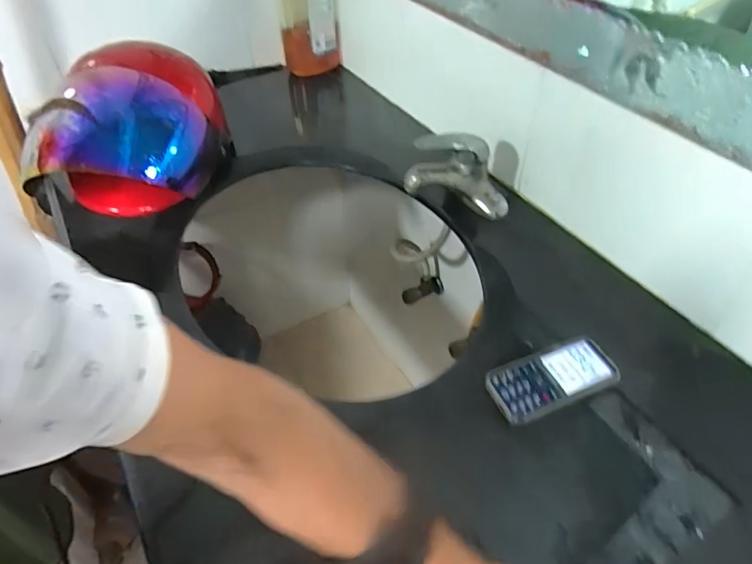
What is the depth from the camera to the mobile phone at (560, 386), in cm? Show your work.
Opposite edges: (495, 403), (608, 356)
Actual span parallel to the image plane ≈ 12.3 cm
Span in the image = √((608 − 495)² + (403 − 356)²) = 122 px
Focal length ≈ 490 px
Depth = focal length × actual span / span in the image = 490 × 12.3 / 122 = 49.4 cm
